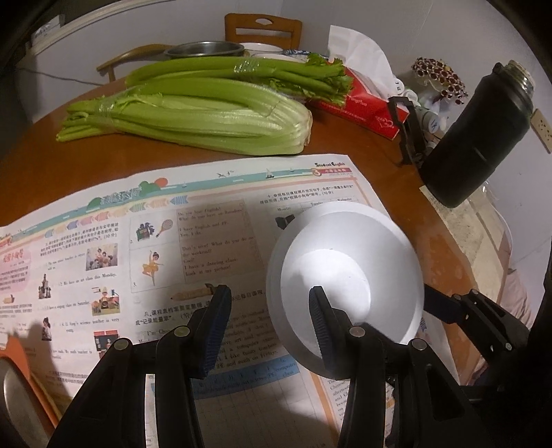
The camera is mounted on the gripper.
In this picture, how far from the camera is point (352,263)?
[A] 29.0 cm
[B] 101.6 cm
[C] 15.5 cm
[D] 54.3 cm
C
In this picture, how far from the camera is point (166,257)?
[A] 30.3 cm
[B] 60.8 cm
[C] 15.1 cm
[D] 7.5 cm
C
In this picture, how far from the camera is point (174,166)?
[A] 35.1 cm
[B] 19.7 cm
B
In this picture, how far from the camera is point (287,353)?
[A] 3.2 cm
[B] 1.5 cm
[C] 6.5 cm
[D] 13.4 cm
D
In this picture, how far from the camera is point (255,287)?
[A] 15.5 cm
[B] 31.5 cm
A
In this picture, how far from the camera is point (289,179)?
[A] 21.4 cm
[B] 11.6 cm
A
